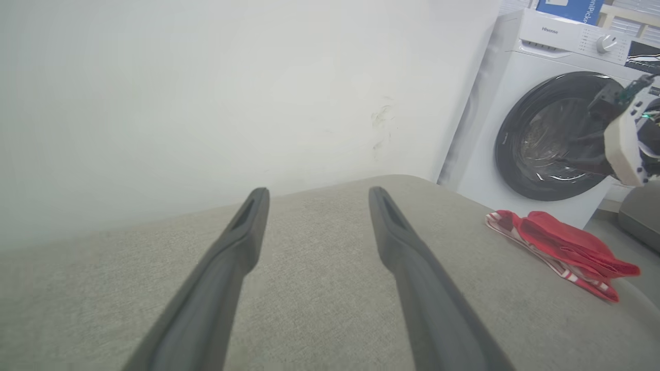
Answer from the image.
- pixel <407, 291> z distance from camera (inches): 3
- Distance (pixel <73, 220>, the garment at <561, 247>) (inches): 29
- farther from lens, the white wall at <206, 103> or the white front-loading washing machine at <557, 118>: white front-loading washing machine
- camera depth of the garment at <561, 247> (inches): 13
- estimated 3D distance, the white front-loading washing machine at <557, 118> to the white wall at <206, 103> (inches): 45
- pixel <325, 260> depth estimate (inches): 11
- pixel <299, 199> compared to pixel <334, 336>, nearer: pixel <334, 336>
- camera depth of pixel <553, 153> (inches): 37
